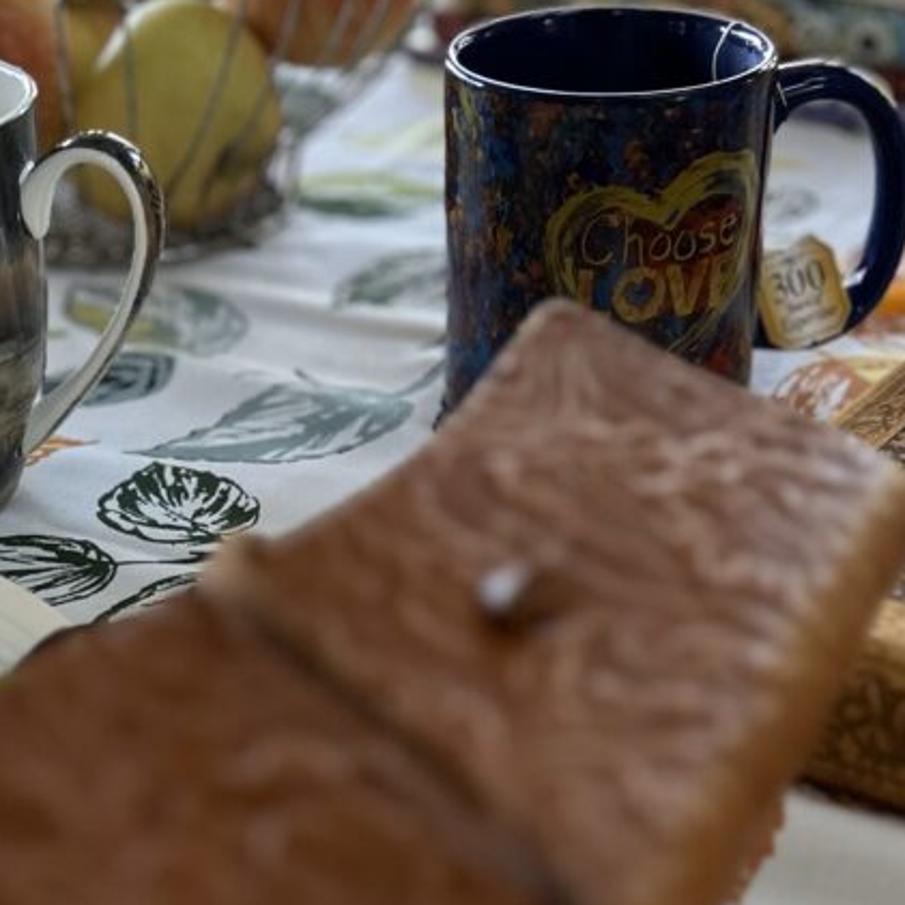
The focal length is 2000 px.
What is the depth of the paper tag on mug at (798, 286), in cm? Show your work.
Opposite edges: (804, 234), (803, 351)
Actual size ~ 3.4 cm
Apparent size = sqrt((804 - 803)**2 + (351 - 234)**2) = 117 px
Depth = focal length * actual size / apparent size = 2000 * 3.4 / 117 = 58.1 cm
